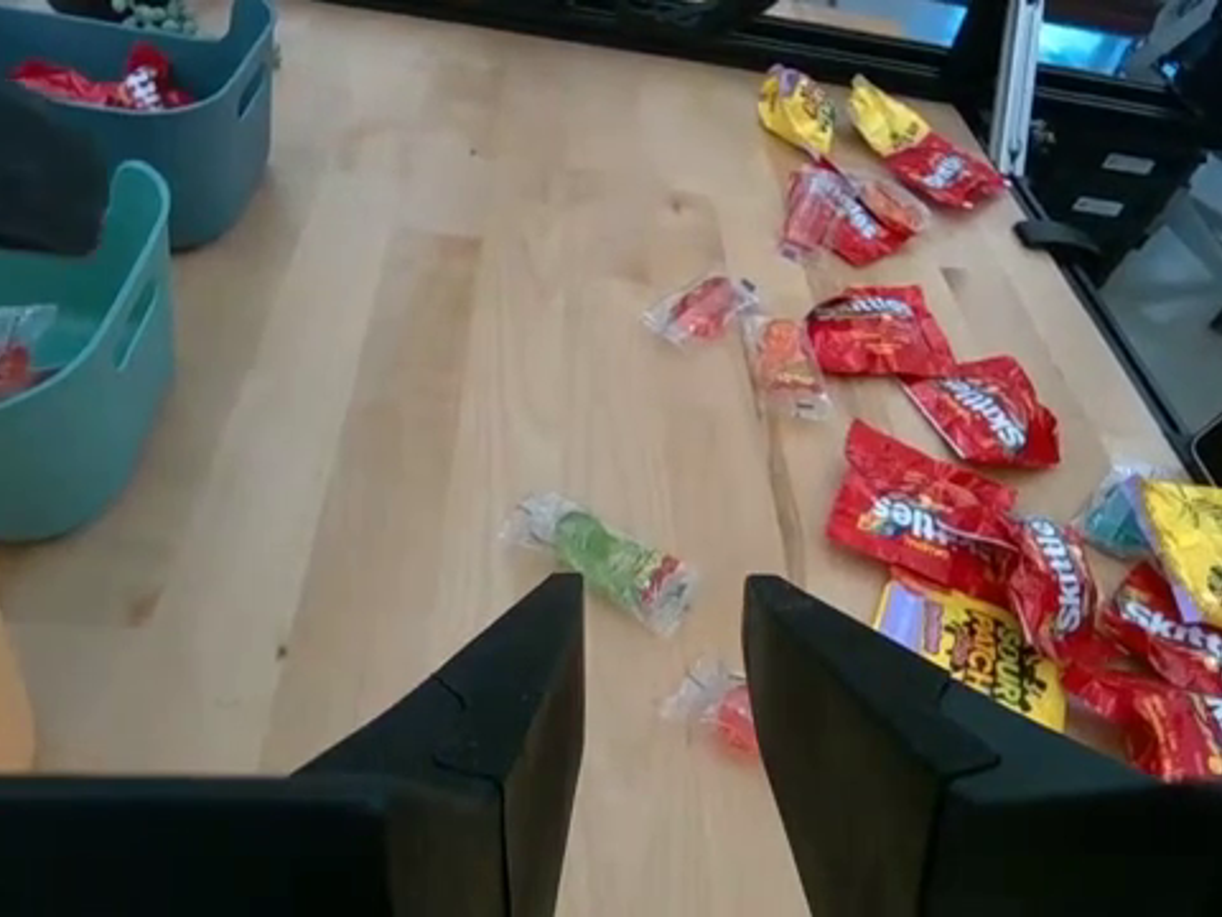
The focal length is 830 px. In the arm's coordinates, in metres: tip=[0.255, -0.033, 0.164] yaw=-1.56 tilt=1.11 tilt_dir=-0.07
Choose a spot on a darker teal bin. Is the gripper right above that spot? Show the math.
Darker teal bin: at (26, 459)
Spot straight below the gripper: below the image
Offset right in the image ≈ -0.171 m
Offset up in the image ≈ 0.111 m
Image right, in the arm's axes = (cos(yaw), sin(yaw)) = (cos(-1.56), sin(-1.56)) = (0.011, -1.000)
Image up, in the arm's axes = (-sin(yaw), cos(yaw)) = (1.000, 0.011)
Move = offset right * image right + offset up * image up = -0.171 * (0.011, -1.000) + 0.111 * (1.000, 0.011) = (0.109, 0.172) m
New position = tip + move = (0.255, -0.033) + (0.109, 0.172) = (0.364, 0.139) m
Length of the move = sqrt(0.109^2 + 0.172^2) = 0.204 m
Lined up (within 0.02 m)? 0.204 >= 0.02, so no
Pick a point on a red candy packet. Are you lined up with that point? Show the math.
Red candy packet: at (983, 408)
Spot straight below the gripper: below the image
Offset right in the image ≈ 0.204 m
Offset up in the image ≈ 0.239 m
Image right, in the arm's axes = (cos(yaw), sin(yaw)) = (cos(-1.56), sin(-1.56)) = (0.011, -1.000)
Image up, in the arm's axes = (-sin(yaw), cos(yaw)) = (1.000, 0.011)
Move = offset right * image right + offset up * image up = 0.204 * (0.011, -1.000) + 0.239 * (1.000, 0.011) = (0.241, -0.201) m
New position = tip + move = (0.255, -0.033) + (0.241, -0.201) = (0.496, -0.234) m
Length of the move = sqrt(0.241^2 + (-0.201)^2) = 0.314 m
Lined up (within 0.02 m)? 0.314 >= 0.02, so no
